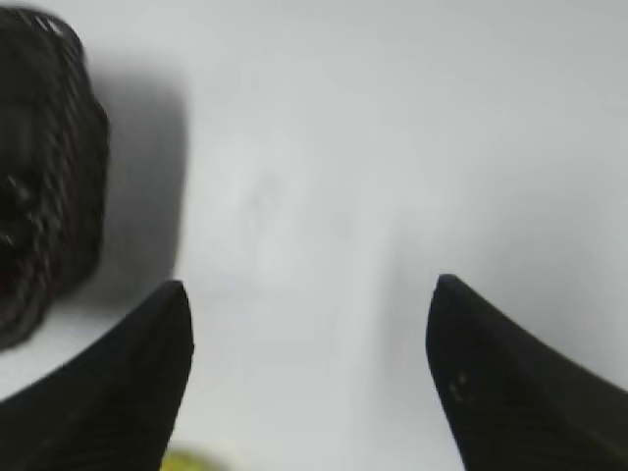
Query: If I'm looking through this camera, how far away is pixel (601,42) (inches)? A rough figure will do. Reply in plain English.
Result: It's 12 inches away.
Query: Quick one: depth of pixel (565,26) (inches)? A rough figure will do. Reply in plain English.
Result: About 12 inches.
Query: Estimate how far from the lens pixel (578,46) is. Report lengths in inches. A rough figure will do. Reply in plain English.
Result: Looks like 12 inches.
Query: How far from the camera would you say pixel (112,215) is (inches)? A rough figure will do. Reply in plain English.
Result: I'd say 13 inches.
Query: how far away is pixel (385,20) from the camera in this shot
Report lengths in inches. A rough figure will do. Reply in plain English.
Result: Roughly 13 inches.
Query: What's the z-distance of pixel (468,42) from the camera (inches)? A rough figure will do. Reply in plain English.
Result: Maybe 12 inches.
